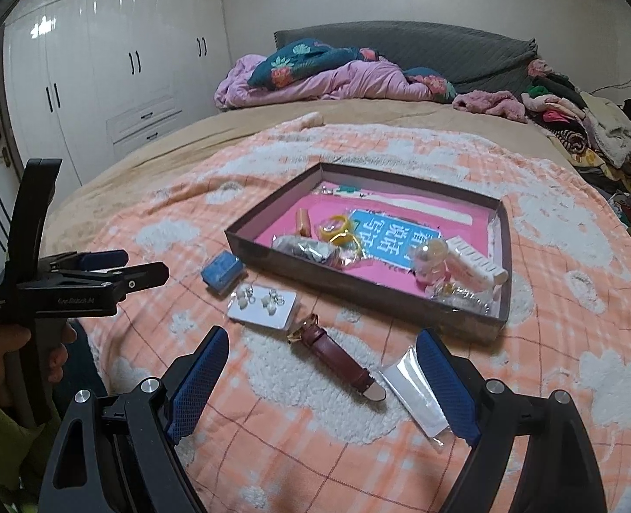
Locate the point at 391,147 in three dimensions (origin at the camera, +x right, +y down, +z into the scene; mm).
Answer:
(181, -263, 588)

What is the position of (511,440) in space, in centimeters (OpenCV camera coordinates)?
(5.3, 5.0, 4.5)

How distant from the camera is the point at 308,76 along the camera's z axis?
4.350 feet

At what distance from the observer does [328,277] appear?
0.811ft

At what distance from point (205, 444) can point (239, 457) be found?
0.110ft

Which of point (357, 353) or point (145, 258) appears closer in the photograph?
point (357, 353)

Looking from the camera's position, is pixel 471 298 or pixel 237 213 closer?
pixel 471 298

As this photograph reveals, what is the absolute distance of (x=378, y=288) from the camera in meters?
0.220

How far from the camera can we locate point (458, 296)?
212 mm

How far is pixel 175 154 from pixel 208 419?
92.5cm

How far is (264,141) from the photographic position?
0.702 meters

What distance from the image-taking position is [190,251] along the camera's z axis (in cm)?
33.7

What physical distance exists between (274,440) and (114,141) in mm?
2421

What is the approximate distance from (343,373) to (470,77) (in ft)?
6.889

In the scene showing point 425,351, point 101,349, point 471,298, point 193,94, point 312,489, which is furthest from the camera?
point 193,94

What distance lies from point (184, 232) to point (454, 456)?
0.433m

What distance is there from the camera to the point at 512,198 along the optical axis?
38.3 cm

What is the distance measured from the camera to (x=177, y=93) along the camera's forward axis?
6.373ft

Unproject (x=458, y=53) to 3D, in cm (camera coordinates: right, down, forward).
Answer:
(101.8, -147.8, 129.5)

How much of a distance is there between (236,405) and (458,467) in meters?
0.182

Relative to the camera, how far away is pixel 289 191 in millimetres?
390

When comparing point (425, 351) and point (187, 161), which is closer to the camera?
point (425, 351)

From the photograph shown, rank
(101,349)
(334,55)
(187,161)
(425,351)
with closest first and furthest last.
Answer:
(425,351), (101,349), (187,161), (334,55)
